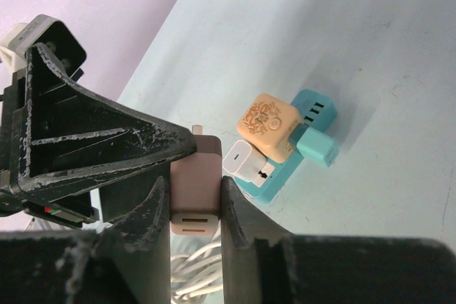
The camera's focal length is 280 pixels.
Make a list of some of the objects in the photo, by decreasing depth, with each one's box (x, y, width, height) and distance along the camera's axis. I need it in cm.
- white coiled cable: [171, 228, 52, 76], 36.4 cm
- teal power strip: [235, 89, 103, 114], 34.4 cm
- white plug adapter: [223, 140, 51, 47], 32.8 cm
- orange cube charger: [237, 94, 66, 70], 30.6 cm

